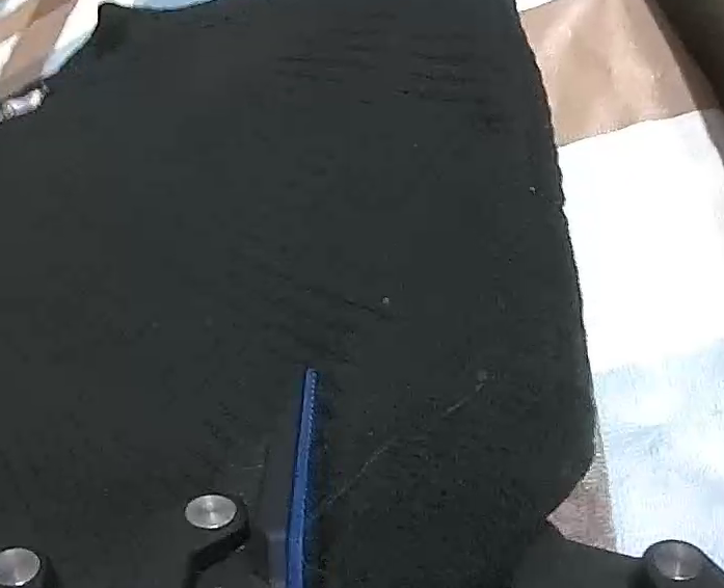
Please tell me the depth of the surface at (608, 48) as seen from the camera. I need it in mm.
171 mm.
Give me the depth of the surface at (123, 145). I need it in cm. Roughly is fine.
20 cm.
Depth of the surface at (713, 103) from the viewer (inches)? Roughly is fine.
6 in.
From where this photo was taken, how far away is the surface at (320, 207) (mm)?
152 mm.
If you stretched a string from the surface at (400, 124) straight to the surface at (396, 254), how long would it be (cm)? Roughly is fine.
4 cm.
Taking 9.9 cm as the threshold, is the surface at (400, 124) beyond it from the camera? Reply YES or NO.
YES.
